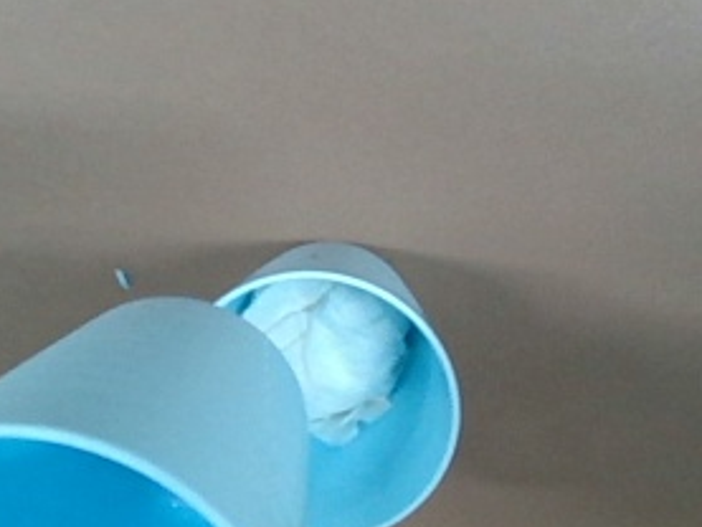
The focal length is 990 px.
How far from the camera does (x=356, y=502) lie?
273 mm

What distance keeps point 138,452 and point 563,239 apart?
205 millimetres

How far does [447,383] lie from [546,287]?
0.086 m

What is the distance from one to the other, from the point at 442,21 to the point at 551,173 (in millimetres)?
60

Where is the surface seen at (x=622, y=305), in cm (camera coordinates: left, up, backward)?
(-9.0, -1.4, -32.6)

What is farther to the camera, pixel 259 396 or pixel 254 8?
pixel 254 8

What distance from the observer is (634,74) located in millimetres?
309

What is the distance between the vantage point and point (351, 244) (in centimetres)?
32.5

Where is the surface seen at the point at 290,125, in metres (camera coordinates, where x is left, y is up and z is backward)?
(0.020, 0.044, -0.317)

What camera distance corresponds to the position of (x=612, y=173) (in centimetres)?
31.6

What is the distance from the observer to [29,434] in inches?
5.79

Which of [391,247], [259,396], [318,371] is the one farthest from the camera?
[391,247]

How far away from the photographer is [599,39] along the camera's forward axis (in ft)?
1.006

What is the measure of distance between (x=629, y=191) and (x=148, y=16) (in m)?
0.164

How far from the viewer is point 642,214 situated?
0.319 metres

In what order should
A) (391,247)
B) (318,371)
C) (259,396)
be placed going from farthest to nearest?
(391,247) → (318,371) → (259,396)

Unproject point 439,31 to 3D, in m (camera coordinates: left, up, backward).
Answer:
(-0.028, 0.072, -0.308)

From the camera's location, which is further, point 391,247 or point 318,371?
point 391,247

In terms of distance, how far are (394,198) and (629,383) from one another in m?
0.102

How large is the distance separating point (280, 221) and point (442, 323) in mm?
64

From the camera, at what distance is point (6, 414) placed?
152 mm

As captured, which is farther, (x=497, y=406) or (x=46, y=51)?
(x=497, y=406)

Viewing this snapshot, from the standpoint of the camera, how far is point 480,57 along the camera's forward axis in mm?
310
